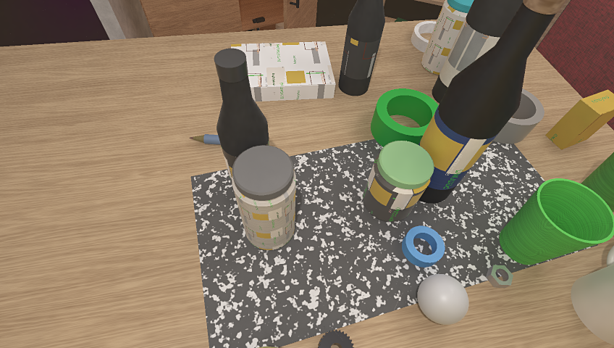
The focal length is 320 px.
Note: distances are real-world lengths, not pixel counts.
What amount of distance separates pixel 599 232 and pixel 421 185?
0.208 m

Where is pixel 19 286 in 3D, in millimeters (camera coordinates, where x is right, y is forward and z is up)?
(-357, 398, -140)

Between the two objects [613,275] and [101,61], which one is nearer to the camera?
[613,275]

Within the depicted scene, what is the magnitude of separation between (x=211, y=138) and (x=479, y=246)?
1.440 ft

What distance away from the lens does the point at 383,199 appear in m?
0.425

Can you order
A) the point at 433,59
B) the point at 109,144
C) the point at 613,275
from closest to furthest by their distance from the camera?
the point at 613,275, the point at 109,144, the point at 433,59

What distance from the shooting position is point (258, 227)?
37.5cm

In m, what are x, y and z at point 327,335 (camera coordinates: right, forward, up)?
(0.024, 0.365, -0.184)

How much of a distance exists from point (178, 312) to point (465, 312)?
33.6cm

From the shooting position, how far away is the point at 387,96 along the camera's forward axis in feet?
1.810

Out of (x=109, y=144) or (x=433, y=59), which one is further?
(x=433, y=59)

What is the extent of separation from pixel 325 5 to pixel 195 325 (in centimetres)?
199.6

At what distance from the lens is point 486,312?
40.5cm

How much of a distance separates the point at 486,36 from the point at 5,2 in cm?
251.4

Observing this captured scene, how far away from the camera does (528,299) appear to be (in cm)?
41.6

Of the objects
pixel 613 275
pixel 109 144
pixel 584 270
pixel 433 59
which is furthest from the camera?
pixel 433 59

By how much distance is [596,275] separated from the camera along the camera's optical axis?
0.397 m

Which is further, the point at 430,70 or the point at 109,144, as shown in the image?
the point at 430,70

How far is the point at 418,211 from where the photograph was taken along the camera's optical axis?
18.98 inches

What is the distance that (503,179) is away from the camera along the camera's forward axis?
52.3cm

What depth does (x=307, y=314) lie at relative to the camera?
394 mm

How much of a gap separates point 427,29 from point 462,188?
0.434m

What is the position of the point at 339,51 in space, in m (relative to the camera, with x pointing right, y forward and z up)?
(0.070, 0.701, 0.268)
